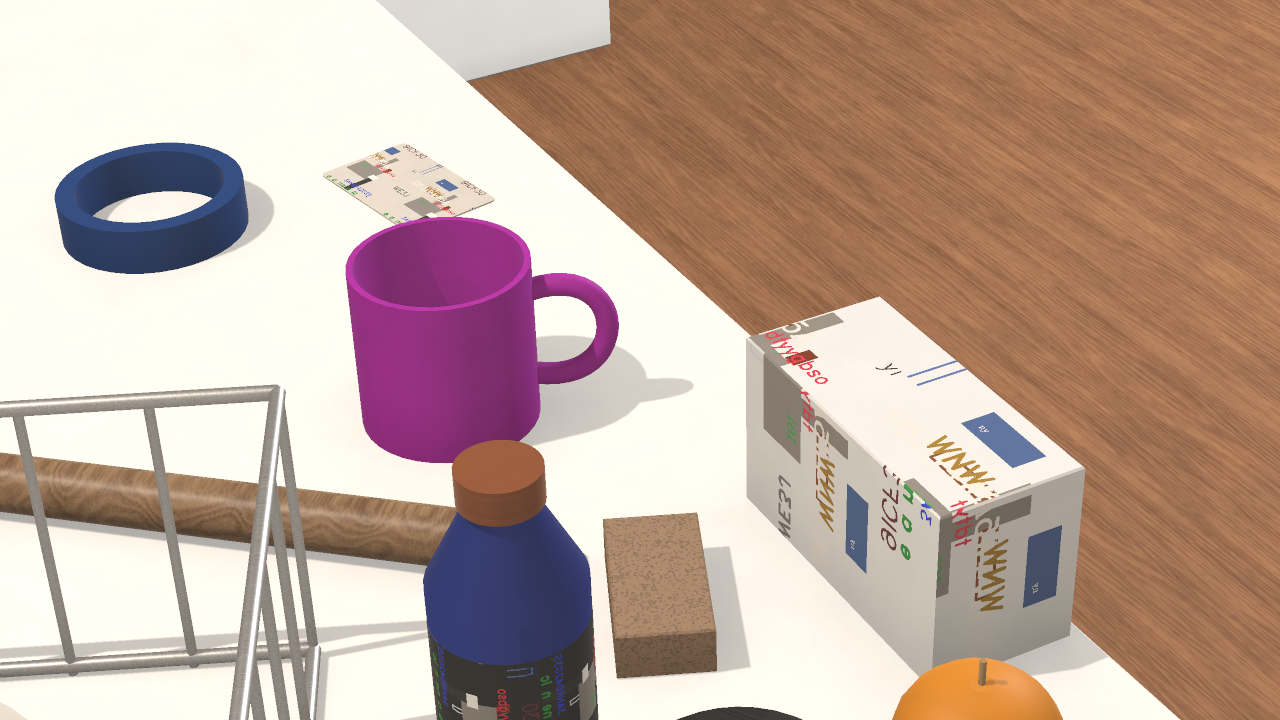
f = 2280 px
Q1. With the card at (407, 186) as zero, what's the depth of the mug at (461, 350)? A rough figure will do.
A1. approx. -24 cm

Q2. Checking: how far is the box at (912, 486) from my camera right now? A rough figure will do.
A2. approx. 83 cm

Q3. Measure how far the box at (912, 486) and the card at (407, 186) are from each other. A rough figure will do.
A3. approx. 45 cm

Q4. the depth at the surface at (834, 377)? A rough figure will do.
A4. approx. 89 cm

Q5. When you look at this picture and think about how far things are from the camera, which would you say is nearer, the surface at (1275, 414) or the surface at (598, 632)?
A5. the surface at (598, 632)

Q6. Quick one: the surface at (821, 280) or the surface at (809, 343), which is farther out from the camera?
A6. the surface at (821, 280)

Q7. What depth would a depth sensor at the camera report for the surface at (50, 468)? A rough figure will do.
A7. approx. 95 cm

